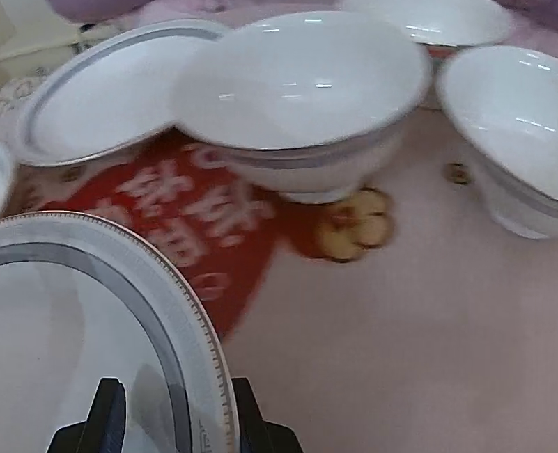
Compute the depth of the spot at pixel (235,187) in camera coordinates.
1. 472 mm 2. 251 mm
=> 2
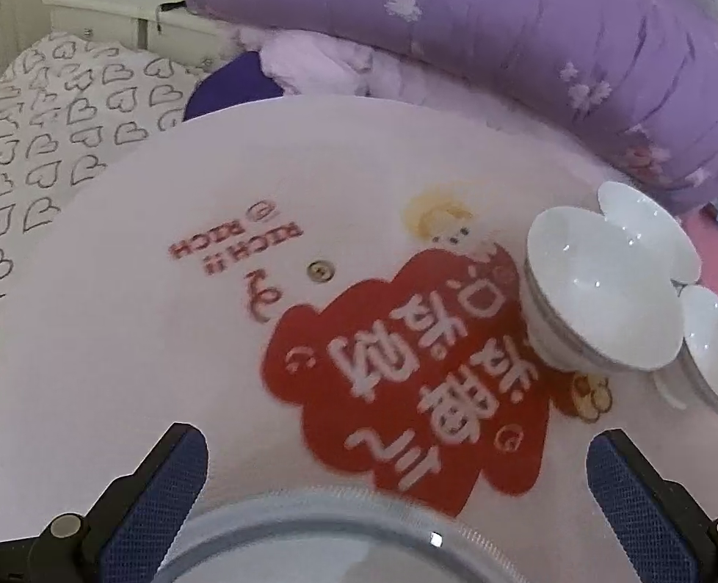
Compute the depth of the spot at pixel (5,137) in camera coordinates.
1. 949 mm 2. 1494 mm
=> 1
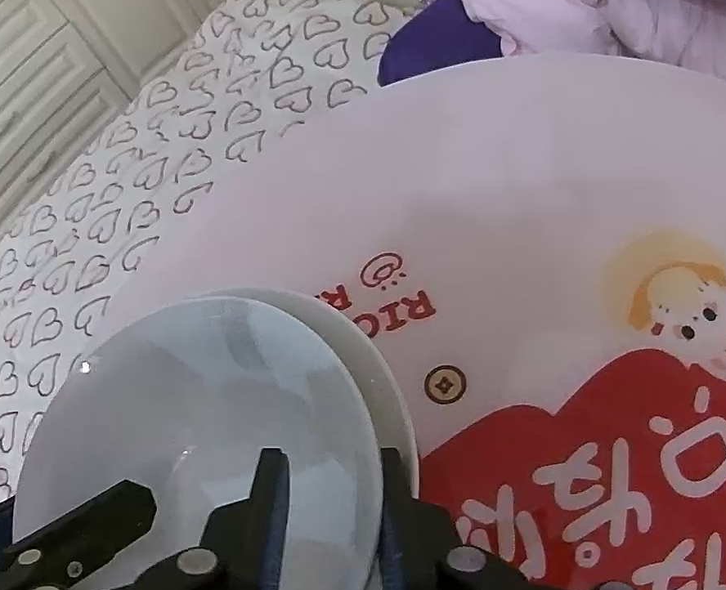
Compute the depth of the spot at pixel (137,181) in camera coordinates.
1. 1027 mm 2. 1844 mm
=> 1
